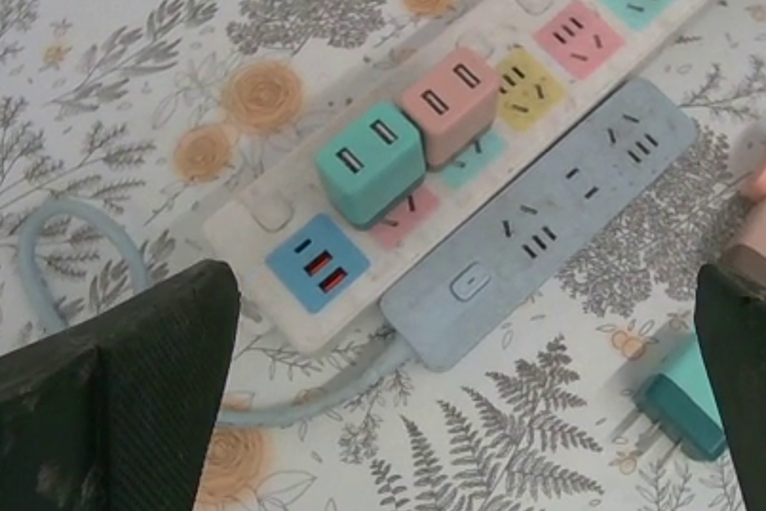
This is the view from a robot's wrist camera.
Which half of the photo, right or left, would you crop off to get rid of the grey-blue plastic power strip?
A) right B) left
A) right
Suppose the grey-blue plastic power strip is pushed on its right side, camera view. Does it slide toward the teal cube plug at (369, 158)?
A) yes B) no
A) yes
